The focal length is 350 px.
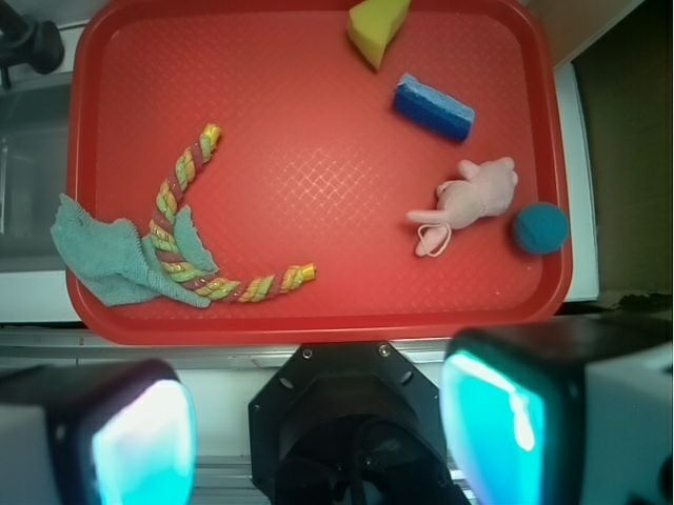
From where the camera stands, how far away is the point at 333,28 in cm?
30.9

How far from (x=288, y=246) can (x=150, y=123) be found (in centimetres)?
16.6

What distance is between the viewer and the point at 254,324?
282 millimetres

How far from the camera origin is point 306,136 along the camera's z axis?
30.3 centimetres

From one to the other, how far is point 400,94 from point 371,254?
0.137 metres

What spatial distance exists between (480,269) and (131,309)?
299 mm

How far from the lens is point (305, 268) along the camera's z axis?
11.24 inches

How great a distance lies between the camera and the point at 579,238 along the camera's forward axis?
30.5cm

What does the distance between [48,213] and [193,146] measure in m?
0.155

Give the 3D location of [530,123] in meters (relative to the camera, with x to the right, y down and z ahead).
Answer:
(0.192, -0.123, 0.306)

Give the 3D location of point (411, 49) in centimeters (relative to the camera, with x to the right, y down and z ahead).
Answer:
(8.4, -19.1, 30.9)

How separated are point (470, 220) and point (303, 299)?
0.151 m

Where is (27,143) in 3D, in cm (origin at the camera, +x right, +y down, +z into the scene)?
(-28.4, -11.1, 31.1)

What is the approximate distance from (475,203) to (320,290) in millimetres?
144

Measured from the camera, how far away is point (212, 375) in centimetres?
29.0

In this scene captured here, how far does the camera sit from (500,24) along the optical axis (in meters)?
0.310

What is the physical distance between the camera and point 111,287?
0.279m

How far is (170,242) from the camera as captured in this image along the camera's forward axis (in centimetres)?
28.5
